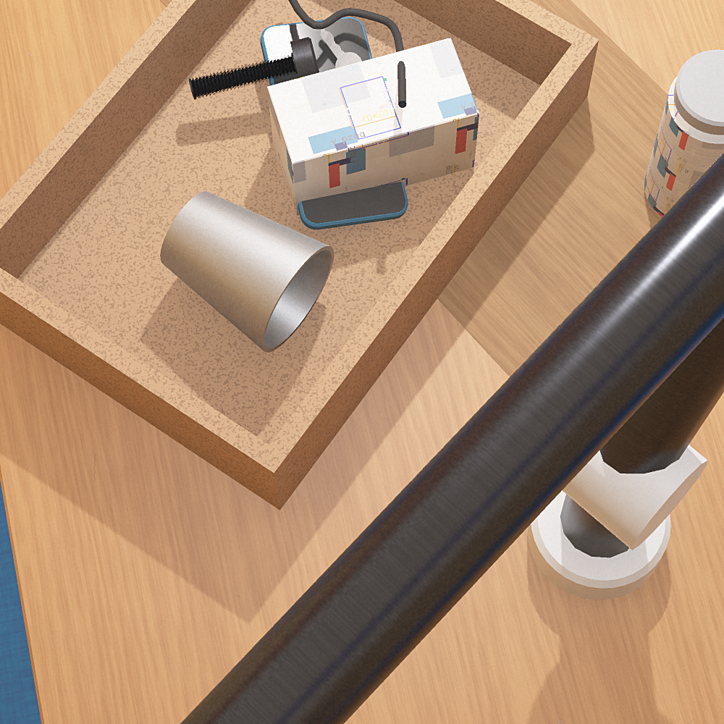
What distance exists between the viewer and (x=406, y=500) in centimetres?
81.0

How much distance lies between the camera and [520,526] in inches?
32.03

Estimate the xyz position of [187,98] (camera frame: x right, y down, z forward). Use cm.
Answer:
(-12.5, -19.0, 133.5)

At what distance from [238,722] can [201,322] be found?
1.704 feet

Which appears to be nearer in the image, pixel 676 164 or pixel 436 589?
pixel 436 589

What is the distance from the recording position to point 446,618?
119.0 centimetres

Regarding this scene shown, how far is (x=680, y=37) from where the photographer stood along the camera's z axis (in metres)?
1.355

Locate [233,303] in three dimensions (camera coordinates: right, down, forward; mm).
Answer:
(-84, -38, 1207)

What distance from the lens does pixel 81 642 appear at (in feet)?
3.890

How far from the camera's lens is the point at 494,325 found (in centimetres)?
126.7

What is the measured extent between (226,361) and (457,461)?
468mm

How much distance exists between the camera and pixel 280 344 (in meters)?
1.250

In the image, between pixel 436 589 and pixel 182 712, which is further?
pixel 182 712

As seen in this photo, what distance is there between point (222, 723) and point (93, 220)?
0.586 meters

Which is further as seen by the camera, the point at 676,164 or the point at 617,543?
the point at 676,164

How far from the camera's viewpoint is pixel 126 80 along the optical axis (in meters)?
1.258

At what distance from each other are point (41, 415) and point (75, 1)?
1.077 feet
